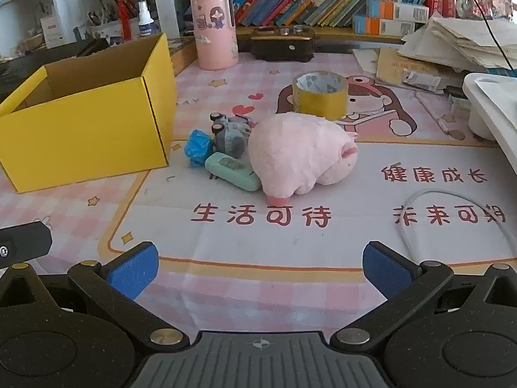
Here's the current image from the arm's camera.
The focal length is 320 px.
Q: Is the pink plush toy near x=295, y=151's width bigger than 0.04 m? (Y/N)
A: Y.
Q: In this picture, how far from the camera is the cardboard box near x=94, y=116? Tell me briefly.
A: Depth: 0.317 m.
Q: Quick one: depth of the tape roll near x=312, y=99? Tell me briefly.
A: It's 0.420 m away.
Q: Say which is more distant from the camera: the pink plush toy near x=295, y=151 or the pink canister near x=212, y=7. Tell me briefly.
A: Farther: the pink canister
